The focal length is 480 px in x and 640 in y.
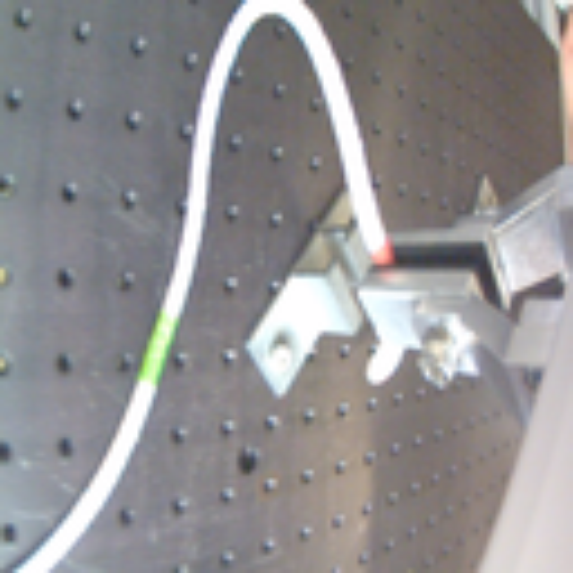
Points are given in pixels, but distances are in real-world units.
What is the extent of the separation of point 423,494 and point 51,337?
0.826 feet

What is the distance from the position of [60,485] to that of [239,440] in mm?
85

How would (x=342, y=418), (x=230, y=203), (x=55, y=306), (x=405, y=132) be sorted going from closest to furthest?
(x=55, y=306) < (x=230, y=203) < (x=342, y=418) < (x=405, y=132)

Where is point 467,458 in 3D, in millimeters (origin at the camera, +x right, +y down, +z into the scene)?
(144, 99, 346)

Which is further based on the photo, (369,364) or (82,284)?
(369,364)

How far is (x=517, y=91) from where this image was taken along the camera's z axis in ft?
1.34

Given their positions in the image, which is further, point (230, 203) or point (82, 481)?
point (230, 203)

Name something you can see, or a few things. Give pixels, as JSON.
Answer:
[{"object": "cable", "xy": [337, 114]}]

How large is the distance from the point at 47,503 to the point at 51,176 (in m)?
0.10

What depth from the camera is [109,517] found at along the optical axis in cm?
18.1

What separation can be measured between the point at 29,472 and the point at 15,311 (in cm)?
4.7

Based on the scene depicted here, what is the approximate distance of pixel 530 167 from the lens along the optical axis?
1.384 ft

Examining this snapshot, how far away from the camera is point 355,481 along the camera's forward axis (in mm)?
269

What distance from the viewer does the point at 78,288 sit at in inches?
6.90

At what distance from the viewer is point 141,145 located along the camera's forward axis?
191 millimetres

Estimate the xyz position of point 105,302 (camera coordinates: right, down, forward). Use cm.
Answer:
(-7.2, 0.4, 18.2)

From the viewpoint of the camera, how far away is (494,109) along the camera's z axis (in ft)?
1.24

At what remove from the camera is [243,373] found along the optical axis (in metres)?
0.22
